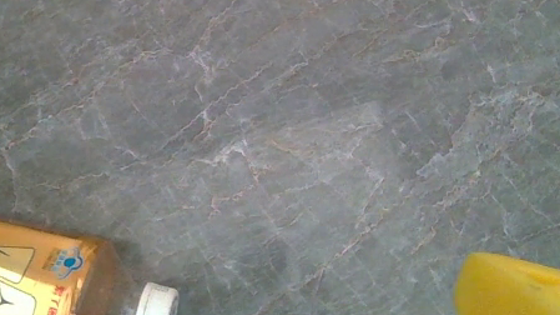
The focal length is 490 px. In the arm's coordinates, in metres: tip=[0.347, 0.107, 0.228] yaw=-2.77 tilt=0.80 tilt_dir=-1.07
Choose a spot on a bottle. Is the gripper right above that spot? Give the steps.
Bottle: pixel (56, 295)
Where the gripper would land: (261, 269)
Gap right in the picture ≈ -0.098 m
Gap up in the picture ≈ -0.012 m
Picture right, in the arm's axes = (cos(yaw), sin(yaw)) = (cos(-2.77), sin(-2.77)) = (-0.932, -0.363)
Picture up, in the arm's axes = (-sin(yaw), cos(yaw)) = (0.363, -0.932)
Move = gap right * picture right + gap up * picture up = -0.098 * (-0.932, -0.363) + (-0.012) * (0.363, -0.932) = (0.087, 0.047) m
Goal = tip + move = (0.347, 0.107) + (0.087, 0.047) = (0.434, 0.154) m
Length of the move = sqrt(0.087^2 + 0.047^2) = 0.099 m
Lined up (within 0.02 m)? 0.099 >= 0.02, so no
